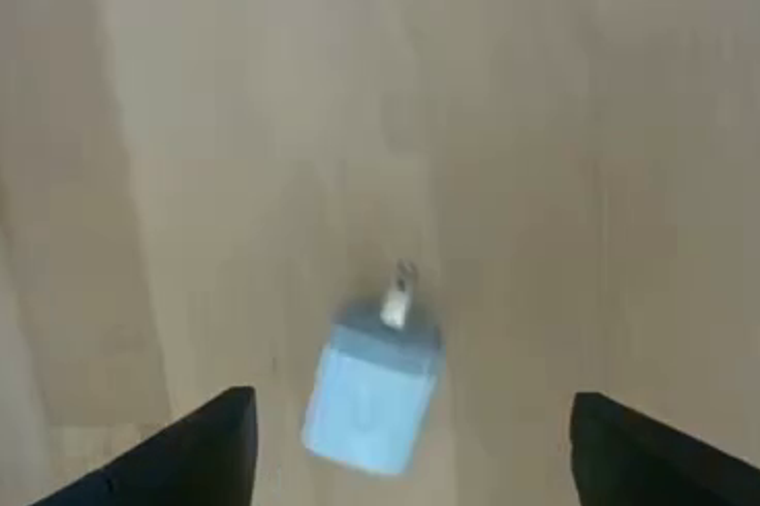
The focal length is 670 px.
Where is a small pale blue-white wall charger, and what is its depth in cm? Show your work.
Pixel: (381, 360)
Endpoints: (346, 465), (414, 268)
Size in the image = sqrt((414 - 346)**2 + (465 - 268)**2) = 208 px
Physical size ~ 6.1 cm
Depth = focal length * physical size / size in the image = 670 * 6.1 / 208 = 19.6 cm
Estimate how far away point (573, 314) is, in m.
0.195
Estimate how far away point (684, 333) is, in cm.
19.1
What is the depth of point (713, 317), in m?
0.189
